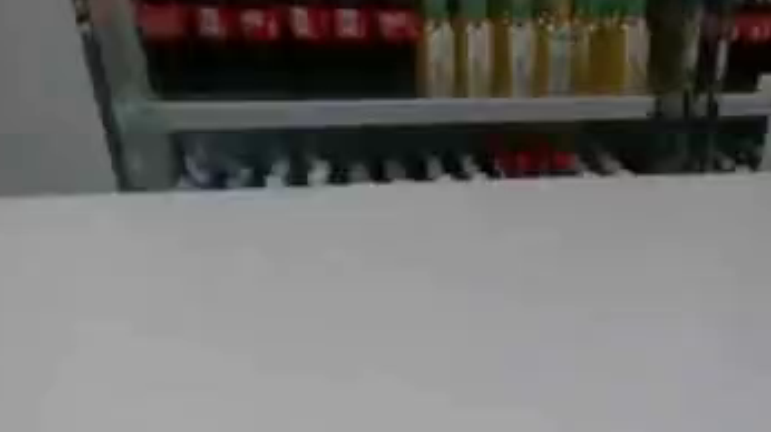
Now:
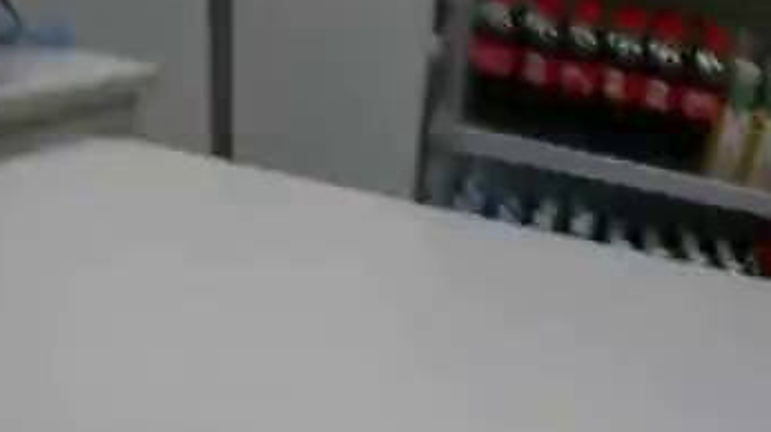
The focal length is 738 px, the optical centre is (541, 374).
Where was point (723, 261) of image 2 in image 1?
[470, 174]
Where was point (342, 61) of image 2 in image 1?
[1, 61]
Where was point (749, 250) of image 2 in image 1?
[493, 157]
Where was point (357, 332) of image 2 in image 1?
[4, 349]
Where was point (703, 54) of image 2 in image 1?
out of view
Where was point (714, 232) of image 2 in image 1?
[456, 149]
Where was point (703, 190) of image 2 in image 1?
[428, 111]
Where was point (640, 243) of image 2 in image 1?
[385, 178]
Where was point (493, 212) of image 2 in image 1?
[223, 186]
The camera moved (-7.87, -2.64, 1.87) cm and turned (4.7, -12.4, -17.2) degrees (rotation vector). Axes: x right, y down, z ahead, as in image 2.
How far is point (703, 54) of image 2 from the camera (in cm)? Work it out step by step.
In image 1: out of view, so can't triangulate
Depth by eye ≈ 124.4 cm
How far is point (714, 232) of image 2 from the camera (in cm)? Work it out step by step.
In image 1: (456, 149)
Lens distortion: small
Corrected for the turn = (456, 149) rotated by (-4.7, 12.4, 17.2) degrees = (675, 221)
Disparity in x = 675 - 714 = -39 px
Pixels from centre = 675 - 541 = 134 px
Depth = (focal length · move right - pixels from centre · move ahead) / disparity = (738 · (-7.87) - 134 · 1.87) / (-39) = (-5808.06 - 250.58) / (-39) = -6058.64 / (-39) = 155.3 cm
